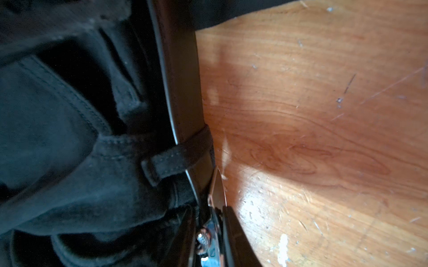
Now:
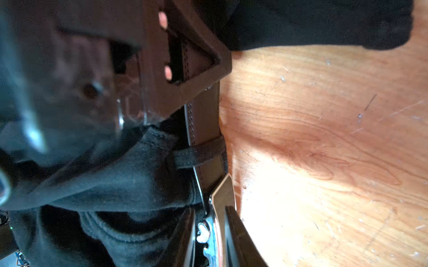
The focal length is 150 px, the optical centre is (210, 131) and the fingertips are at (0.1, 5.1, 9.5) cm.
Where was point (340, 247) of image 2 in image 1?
[330, 247]
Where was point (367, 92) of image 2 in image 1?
[345, 73]
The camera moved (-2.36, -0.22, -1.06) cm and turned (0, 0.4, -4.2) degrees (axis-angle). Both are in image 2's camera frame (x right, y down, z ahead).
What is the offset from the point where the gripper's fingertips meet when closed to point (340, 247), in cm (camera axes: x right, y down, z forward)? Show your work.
Same point in image 1: (330, 247)
Lens distortion: small
Corrected for the turn = (330, 247) rotated by (0, -0.4, 4.2) degrees = (320, 255)
Parallax in x = 320 − 340 = -20 px
Pixels from centre = 320 − 210 = 110 px
Depth = (focal length × move right − pixels from centre × move ahead) ÷ parallax = (150 × (-2.36) − 110 × (-1.06)) ÷ (-20) = (-354 − (-116.6)) ÷ (-20) = -237.4 ÷ (-20) = 11.9 cm
Right of the camera ≈ 10.4 cm
Down from the camera ≈ 8.7 cm
From the fingertips = (right, down, depth) − fingertips = (10.4, 8.7, 11.9) − (0.1, 5.1, 9.5) = (10.3, 3.6, 2.4) cm
Is that point where the fingertips would close? no
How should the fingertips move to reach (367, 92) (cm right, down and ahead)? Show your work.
Same point in image 1: (345, 73)
Lens distortion: small
Corrected for the turn = (345, 73) rotated by (0, -0.4, 4.2) degrees = (347, 83)
Parallax in x = 347 − 367 = -20 px
Pixels from centre = 347 − 210 = 137 px
Depth = (focal length × move right − pixels from centre × move ahead) ÷ parallax = (150 × (-2.36) − 137 × (-1.06)) ÷ (-20) = (-354 − (-145.22)) ÷ (-20) = -208.78 ÷ (-20) = 10.4 cm
Right of the camera ≈ 10.9 cm
Down from the camera ≈ -2.5 cm
From the fingertips = (right, down, depth) − fingertips = (10.9, -2.5, 10.4) − (0.1, 5.1, 9.5) = (10.8, -7.6, 0.9) cm
Is that point where the fingertips would close? no
